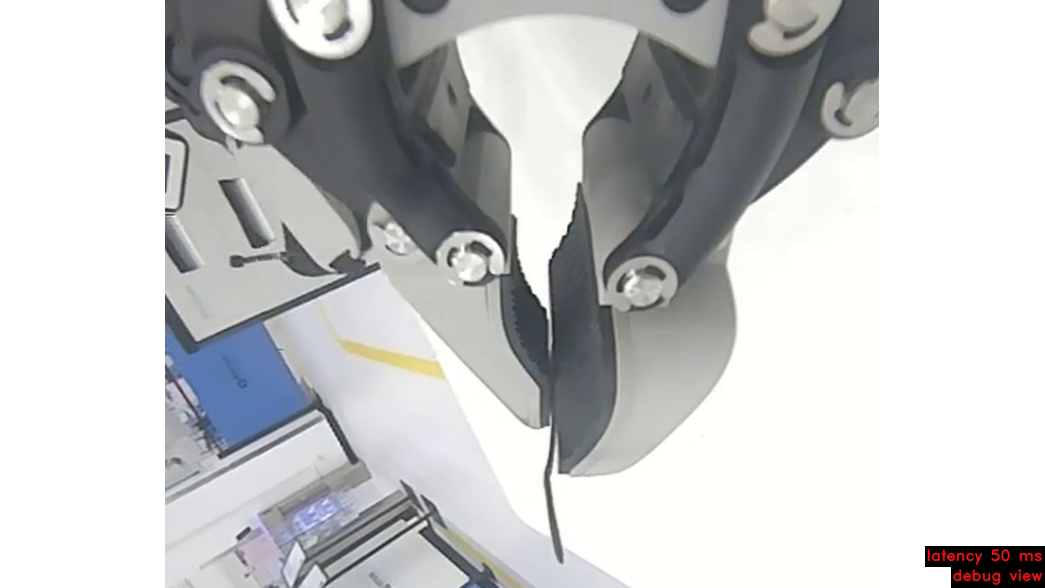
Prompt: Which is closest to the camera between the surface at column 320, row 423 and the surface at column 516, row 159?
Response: the surface at column 516, row 159

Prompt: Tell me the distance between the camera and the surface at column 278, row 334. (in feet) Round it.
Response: approx. 15 feet

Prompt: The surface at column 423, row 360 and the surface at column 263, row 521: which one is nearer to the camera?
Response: the surface at column 423, row 360

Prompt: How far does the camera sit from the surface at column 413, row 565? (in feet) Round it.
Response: approx. 11 feet

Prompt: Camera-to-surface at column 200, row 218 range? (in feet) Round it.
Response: approx. 4 feet

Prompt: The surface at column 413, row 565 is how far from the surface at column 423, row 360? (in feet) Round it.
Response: approx. 5 feet

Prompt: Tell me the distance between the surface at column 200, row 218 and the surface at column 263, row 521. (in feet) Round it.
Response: approx. 11 feet

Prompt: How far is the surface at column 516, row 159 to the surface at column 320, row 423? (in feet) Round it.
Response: approx. 13 feet

